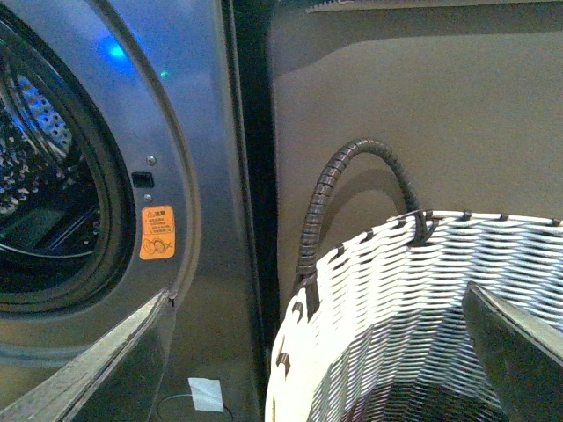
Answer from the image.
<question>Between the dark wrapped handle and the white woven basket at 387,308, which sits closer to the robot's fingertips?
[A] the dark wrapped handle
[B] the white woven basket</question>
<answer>A</answer>
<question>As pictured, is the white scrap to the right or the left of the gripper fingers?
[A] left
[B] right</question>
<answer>A</answer>
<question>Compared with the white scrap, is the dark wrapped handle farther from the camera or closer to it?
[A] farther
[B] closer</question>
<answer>B</answer>
